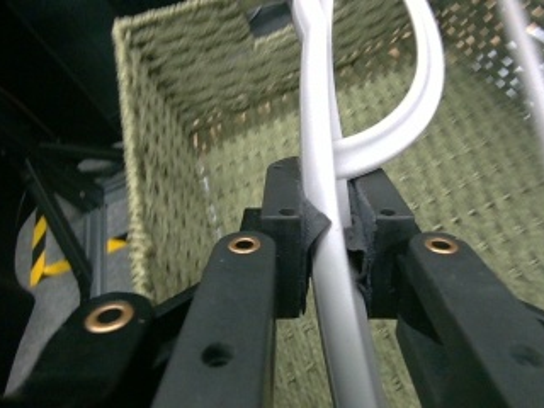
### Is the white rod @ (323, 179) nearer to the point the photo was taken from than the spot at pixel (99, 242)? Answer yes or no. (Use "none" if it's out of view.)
Yes

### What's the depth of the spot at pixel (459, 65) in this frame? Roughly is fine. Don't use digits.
Thirty-one centimetres

